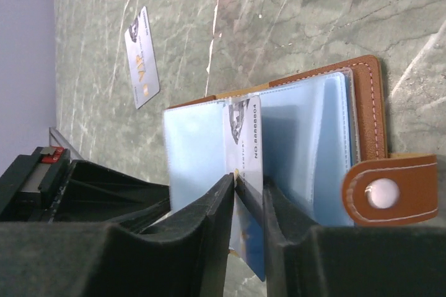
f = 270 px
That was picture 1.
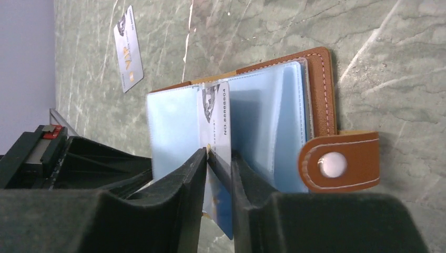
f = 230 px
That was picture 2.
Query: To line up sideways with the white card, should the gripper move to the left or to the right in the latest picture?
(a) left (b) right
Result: (a)
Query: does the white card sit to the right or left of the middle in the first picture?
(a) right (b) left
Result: (b)
